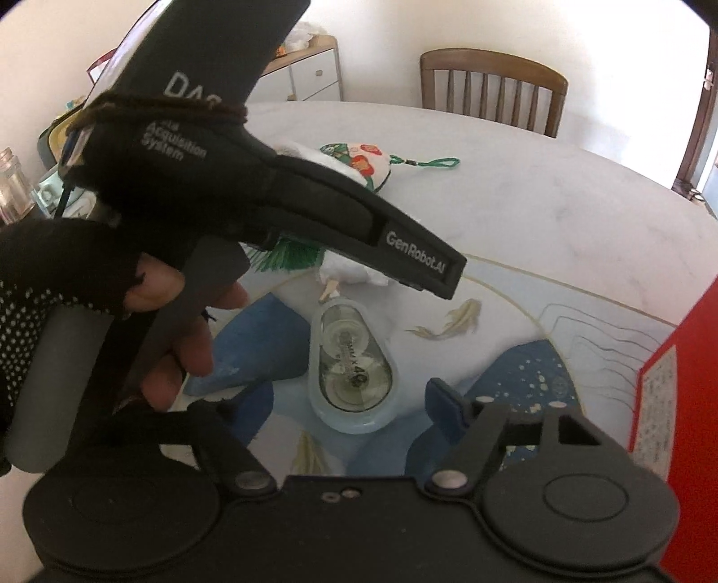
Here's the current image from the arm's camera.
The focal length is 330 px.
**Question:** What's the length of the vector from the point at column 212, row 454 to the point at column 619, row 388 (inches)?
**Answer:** They're about 8.8 inches apart.

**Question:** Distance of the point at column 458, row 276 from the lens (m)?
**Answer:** It's 0.123 meters away.

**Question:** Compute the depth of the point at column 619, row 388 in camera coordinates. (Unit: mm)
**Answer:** About 159 millimeters.

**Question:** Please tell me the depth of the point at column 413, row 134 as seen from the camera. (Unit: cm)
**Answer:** The camera is 37.8 centimeters from the point at column 413, row 134.

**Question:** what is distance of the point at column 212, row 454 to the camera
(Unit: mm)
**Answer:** Its depth is about 62 millimeters.

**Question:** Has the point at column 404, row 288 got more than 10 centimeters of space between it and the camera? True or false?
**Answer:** true

